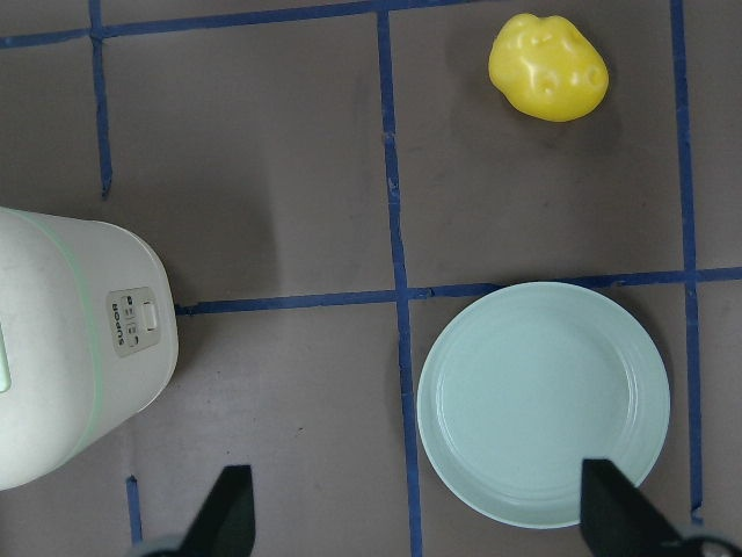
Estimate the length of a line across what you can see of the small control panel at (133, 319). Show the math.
True span ≈ 4.2 cm
Edge pixels: (129, 290), (138, 351)
Span in the image = √((138 − 129)² + (351 − 290)²) = 62 px
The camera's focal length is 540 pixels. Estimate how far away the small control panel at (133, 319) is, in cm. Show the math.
Depth = focal length × true span / span in the image = 540 × 4.2 / 62 = 36.6 cm
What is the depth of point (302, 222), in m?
0.460
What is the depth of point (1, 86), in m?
0.467
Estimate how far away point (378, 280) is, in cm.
46.0
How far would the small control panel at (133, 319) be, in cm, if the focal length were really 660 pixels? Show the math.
Depth = focal length × true span / span in the image = 660 × 4.2 / 62 = 44.7 cm
